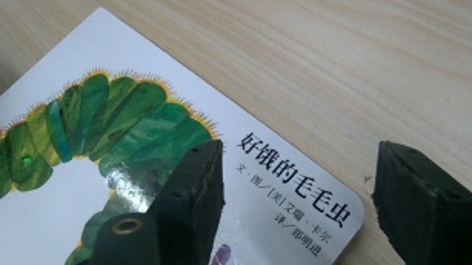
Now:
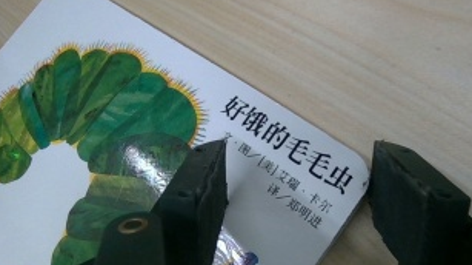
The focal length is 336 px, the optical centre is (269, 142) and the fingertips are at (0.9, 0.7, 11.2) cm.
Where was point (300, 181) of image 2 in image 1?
[304, 212]
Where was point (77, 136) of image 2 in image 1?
[100, 153]
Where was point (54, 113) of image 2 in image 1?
[79, 130]
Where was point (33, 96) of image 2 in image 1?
[60, 112]
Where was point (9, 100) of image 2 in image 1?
[36, 114]
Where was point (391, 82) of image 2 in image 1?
[406, 124]
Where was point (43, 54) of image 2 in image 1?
[74, 76]
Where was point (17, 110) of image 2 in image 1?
[43, 124]
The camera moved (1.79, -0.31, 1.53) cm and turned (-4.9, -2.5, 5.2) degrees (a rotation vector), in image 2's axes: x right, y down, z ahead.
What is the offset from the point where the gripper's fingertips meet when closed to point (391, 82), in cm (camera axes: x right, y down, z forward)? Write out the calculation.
In image 1: (406, 124)
Lens distortion: small
With the camera's turn undone = (406, 124) rotated by (4.9, 2.5, -5.2) degrees = (421, 81)
Disparity in x = 421 − 391 = 30 px
Pixels from centre = 421 − 269 = 152 px
Depth = (focal length × move right − pixels from centre × move ahead) / disparity = (336 × 1.79 − 152 × 1.53) / 30 = (601.44 − 232.56) / 30 = 368.88 / 30 = 12.3 cm
Right of the camera = (x − centre x) × depth / focal length = (391 − 269) × 12.3 / 336 = 4.5 cm
Down from the camera = (y − centre y) × depth / focal length = (82 − 142) × 12.3 / 336 = -2.2 cm
From the fingertips = (right, down, depth) − fingertips = (4.5, -2.2, 12.3) − (0.9, 0.7, 11.2) = (3.6, -2.9, 1.1) cm
Between the fingers? no
